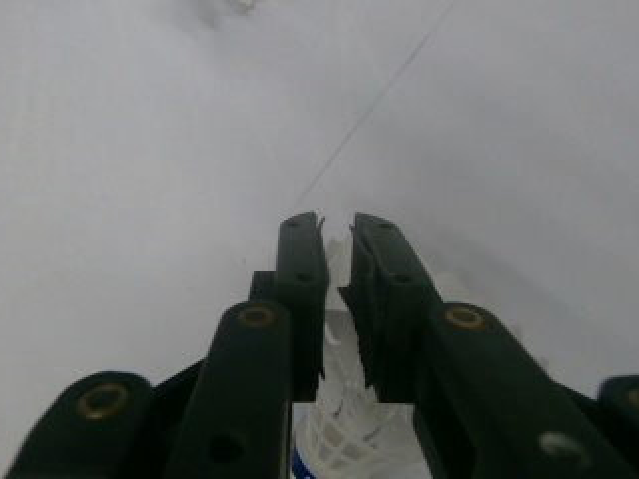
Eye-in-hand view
Could you estimate how far the surface at (28, 36) is from the camera?
A: 0.265 metres B: 0.181 metres C: 0.124 metres
B

Depth of the surface at (62, 246) from the viewer?
A: 0.054 metres B: 0.031 metres C: 0.095 metres D: 0.166 metres
D

Give the depth of the surface at (78, 244) relative to the camera.
A: 0.069 metres B: 0.165 metres C: 0.045 metres D: 0.107 metres
B

Which sits further from the lens, the surface at (190, 132) or the surface at (632, 310)?
A: the surface at (632, 310) B: the surface at (190, 132)
B

